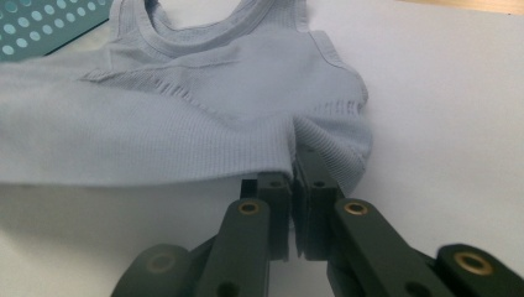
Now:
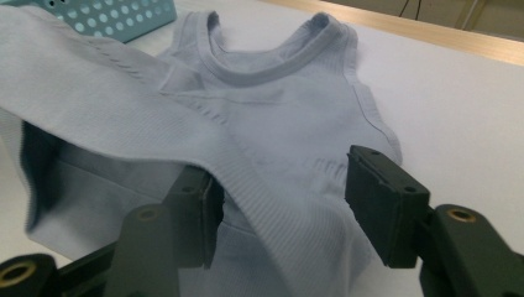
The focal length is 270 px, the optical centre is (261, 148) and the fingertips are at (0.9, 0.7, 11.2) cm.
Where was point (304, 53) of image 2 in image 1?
[253, 14]
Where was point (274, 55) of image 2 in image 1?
[226, 23]
